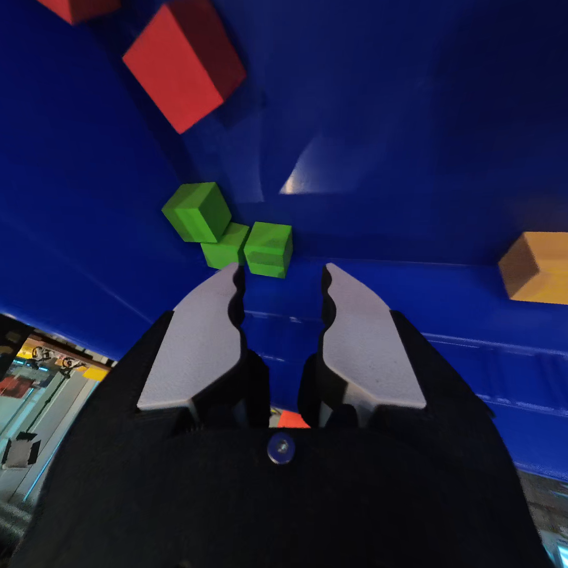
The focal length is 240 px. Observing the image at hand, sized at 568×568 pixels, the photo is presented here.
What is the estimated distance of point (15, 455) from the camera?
2414 mm

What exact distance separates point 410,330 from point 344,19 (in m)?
0.104

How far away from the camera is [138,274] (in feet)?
0.423

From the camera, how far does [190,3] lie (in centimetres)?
7.2

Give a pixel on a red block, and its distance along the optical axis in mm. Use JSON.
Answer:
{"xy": [172, 70], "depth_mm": 77}

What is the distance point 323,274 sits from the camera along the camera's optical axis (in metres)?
0.123

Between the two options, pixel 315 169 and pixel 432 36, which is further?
pixel 315 169

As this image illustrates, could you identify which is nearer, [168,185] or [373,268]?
[168,185]

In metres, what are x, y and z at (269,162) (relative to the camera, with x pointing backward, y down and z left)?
(-0.123, -0.063, 0.008)

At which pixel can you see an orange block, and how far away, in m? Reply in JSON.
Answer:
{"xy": [537, 267], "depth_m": 0.107}

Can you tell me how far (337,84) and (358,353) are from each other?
0.098 meters

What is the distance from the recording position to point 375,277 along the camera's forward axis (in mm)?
156

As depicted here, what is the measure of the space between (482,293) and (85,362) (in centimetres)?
305.5

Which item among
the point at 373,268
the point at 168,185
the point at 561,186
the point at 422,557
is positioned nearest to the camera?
the point at 422,557

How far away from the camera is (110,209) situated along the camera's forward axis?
110 mm

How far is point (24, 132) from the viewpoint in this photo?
8.1cm

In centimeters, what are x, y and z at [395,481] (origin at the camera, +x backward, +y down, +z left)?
(-4.5, 3.7, -2.1)

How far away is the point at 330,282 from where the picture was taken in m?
0.110

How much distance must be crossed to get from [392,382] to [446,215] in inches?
3.95

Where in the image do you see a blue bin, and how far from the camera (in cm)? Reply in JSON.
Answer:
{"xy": [399, 153], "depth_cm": 10.5}
